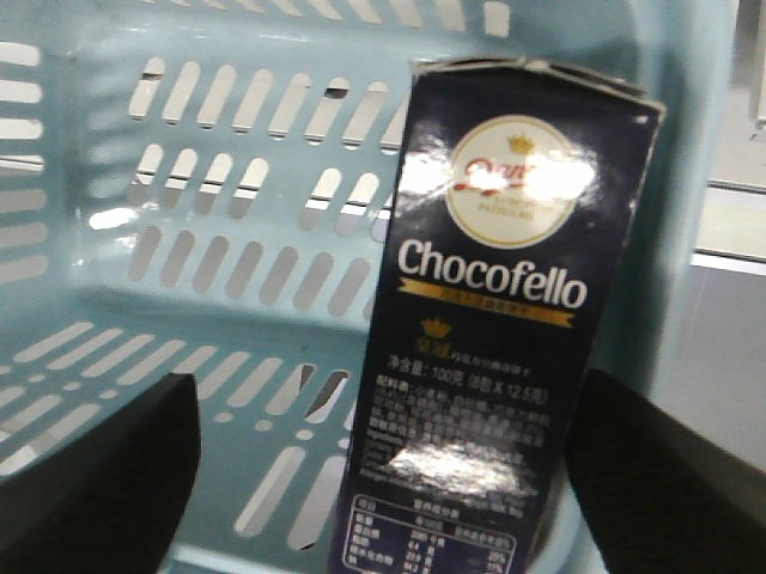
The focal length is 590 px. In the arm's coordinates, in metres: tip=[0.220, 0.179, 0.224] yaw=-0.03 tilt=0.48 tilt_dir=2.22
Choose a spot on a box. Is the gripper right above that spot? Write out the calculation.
Box: at (503, 324)
Going straight down, the gripper lands at: (384, 416)
Error right in the picture ≈ 0.024 m
Error up in the picture ≈ 0.021 m
Picture right, in the arm's axes = (cos(yaw), sin(yaw)) = (cos(-0.03), sin(-0.03)) = (1.000, -0.030)
Picture up, in the arm's axes = (-sin(yaw), cos(yaw)) = (0.030, 1.000)
Move = error right * picture right + error up * picture up = 0.024 * (1.000, -0.030) + 0.021 * (0.030, 1.000) = (0.025, 0.020) m
Goal = tip + move = (0.220, 0.179) + (0.025, 0.020) = (0.245, 0.199) m
Length of the move = sqrt(0.025^2 + 0.020^2) = 0.032 m
Lined up (within 0.02 m)? 0.032 >= 0.02, so no
